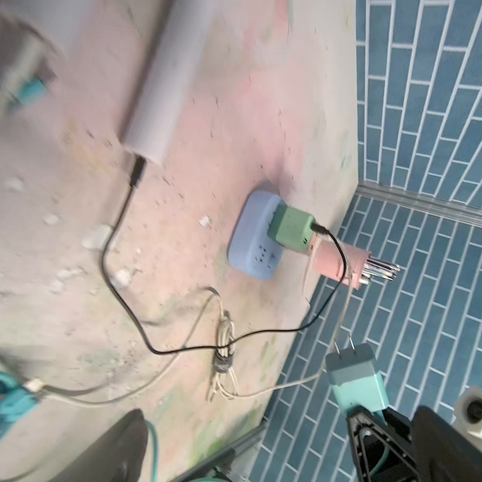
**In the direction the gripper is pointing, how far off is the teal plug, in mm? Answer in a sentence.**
The fingertips would come level with the teal plug after a forward move of 94 mm.

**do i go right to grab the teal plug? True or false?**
true

